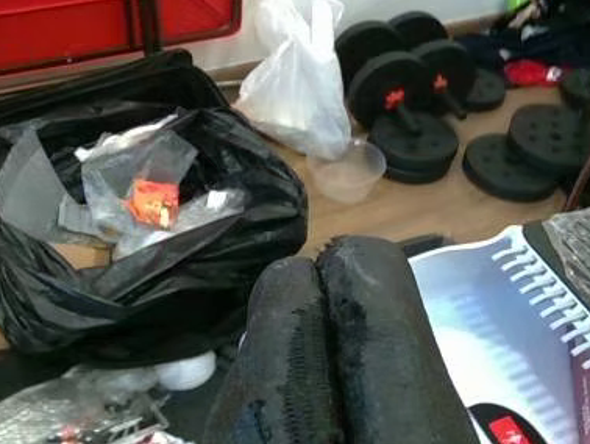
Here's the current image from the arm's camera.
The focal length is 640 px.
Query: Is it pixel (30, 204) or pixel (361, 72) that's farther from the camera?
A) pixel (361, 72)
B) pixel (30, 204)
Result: A
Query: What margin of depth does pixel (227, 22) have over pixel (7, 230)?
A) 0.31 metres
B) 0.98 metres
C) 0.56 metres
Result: C
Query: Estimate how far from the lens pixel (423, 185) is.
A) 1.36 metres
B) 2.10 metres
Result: A
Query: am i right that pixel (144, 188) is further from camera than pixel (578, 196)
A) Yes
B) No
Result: B
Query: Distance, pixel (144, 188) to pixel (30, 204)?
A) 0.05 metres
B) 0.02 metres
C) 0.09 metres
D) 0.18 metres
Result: D
